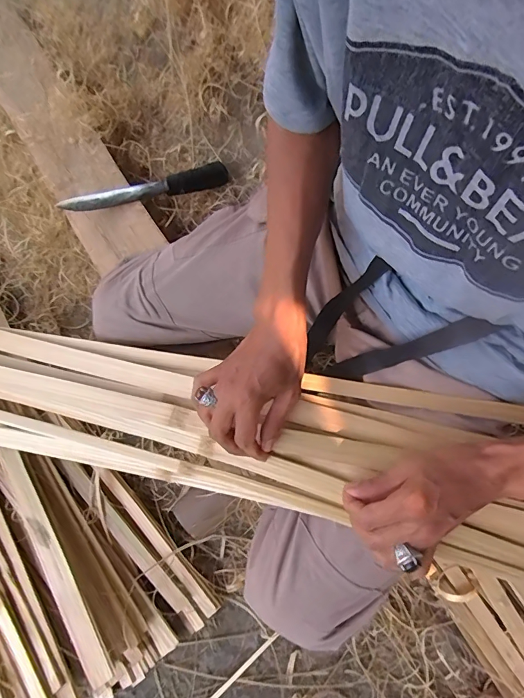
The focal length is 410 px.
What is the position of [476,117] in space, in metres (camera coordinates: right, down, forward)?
(0.117, -0.127, 0.224)

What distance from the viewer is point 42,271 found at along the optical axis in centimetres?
73.8

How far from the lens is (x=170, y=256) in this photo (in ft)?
1.733

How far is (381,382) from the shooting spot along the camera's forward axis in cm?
45.7

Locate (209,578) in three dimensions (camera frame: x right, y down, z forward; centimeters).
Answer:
(-8.5, 36.7, 65.7)

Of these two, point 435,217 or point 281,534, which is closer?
point 435,217

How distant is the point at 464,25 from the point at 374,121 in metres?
0.087

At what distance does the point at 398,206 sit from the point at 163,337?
335 millimetres

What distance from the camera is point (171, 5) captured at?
823 mm

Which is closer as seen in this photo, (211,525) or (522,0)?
(522,0)

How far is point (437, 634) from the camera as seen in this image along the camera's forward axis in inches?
24.33

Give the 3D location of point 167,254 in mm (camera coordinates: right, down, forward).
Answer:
(-122, -123, 532)

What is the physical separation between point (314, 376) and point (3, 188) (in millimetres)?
722

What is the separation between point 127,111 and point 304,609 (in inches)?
34.70

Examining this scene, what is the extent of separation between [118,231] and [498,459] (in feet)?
2.110

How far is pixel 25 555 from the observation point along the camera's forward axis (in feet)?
2.064

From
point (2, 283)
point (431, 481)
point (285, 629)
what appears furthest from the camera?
point (2, 283)

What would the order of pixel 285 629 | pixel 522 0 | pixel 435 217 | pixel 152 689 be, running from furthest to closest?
1. pixel 152 689
2. pixel 285 629
3. pixel 435 217
4. pixel 522 0

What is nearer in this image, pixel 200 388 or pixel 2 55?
pixel 200 388

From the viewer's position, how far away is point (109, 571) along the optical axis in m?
0.598

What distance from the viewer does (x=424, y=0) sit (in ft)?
0.686

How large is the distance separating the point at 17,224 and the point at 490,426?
0.829 m

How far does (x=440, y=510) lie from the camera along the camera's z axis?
338 mm
